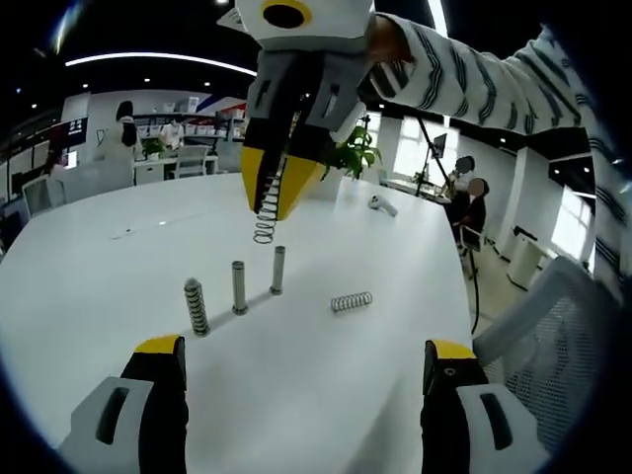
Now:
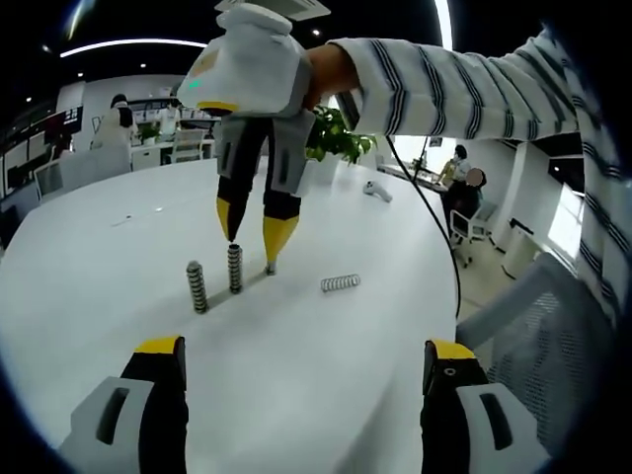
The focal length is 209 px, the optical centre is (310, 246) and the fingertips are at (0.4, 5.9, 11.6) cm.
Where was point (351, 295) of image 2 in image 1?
[362, 314]
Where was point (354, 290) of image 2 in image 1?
[366, 309]
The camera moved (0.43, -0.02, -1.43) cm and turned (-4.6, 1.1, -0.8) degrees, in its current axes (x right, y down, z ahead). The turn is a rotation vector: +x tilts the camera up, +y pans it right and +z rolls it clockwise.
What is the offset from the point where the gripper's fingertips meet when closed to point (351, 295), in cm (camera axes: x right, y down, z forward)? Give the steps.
Same point in image 1: (362, 314)
Lens distortion: small
Without the rotation = (362, 314) rotated by (4.6, -1.1, 0.8) degrees = (356, 296)
Parallax in x = 356 - 351 = 5 px, too small to triangulate
Estimated depth ~ 25.5 cm
Right of the camera ~ 5.1 cm
Down from the camera ~ 6.2 cm
From the fingertips = (right, down, depth) - fingertips = (5.1, 6.2, 25.5) - (0.4, 5.9, 11.6) = (4.7, 0.3, 13.9) cm
Would closing now pinch that exact spot? no
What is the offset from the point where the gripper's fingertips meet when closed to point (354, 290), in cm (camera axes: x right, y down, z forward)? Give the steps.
Same point in image 1: (366, 309)
Lens distortion: small
Without the rotation = (366, 309) rotated by (4.6, -1.1, 0.8) degrees = (360, 292)
Parallax in x = 360 - 354 = 6 px, too small to triangulate
Estimated depth ~ 26.5 cm
Right of the camera ~ 5.7 cm
Down from the camera ~ 5.8 cm
From the fingertips = (right, down, depth) - fingertips = (5.7, 5.8, 26.5) - (0.4, 5.9, 11.6) = (5.3, -0.1, 14.9) cm
Would closing now pinch that exact spot? no
